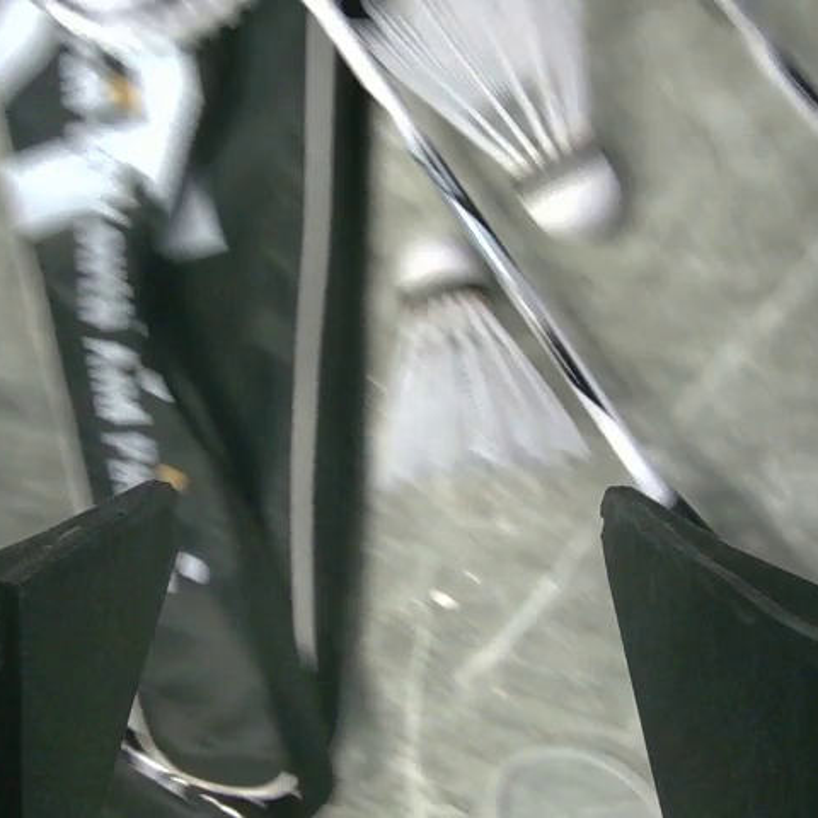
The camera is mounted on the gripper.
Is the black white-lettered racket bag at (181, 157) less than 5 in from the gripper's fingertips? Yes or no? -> No.
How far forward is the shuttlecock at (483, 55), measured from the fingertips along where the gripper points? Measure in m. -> 0.136 m.
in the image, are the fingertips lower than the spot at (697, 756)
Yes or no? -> No.
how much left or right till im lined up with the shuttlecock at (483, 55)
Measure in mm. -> Right: 26 mm.
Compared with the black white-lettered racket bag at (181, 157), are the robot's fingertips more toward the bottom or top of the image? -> Bottom.
